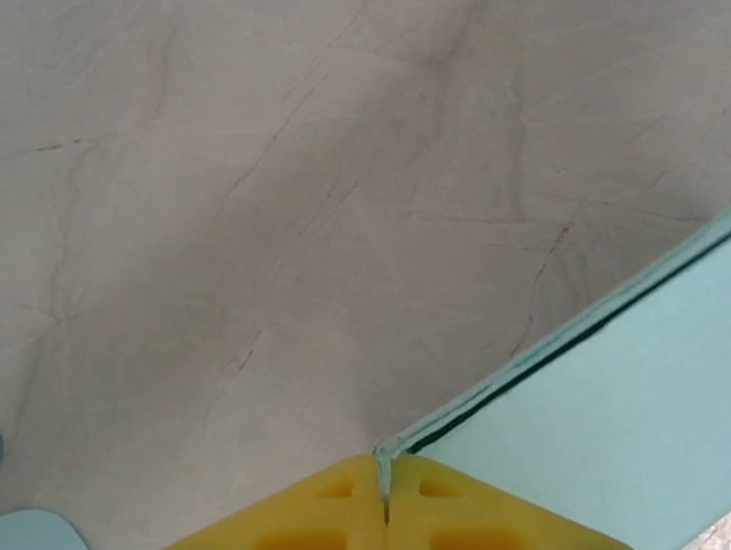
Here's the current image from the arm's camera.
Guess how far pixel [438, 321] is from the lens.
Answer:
Around 8.9 inches.
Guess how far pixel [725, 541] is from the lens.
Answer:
Around 8.2 inches.
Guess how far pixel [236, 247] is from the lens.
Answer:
Around 9.2 inches.
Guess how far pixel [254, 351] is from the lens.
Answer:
Around 8.9 inches.
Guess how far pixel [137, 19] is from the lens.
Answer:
Around 10.0 inches.
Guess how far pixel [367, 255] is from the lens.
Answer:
Around 9.1 inches.
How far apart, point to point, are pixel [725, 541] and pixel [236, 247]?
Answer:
Around 7.8 inches.
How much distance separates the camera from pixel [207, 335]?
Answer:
Around 9.0 inches.
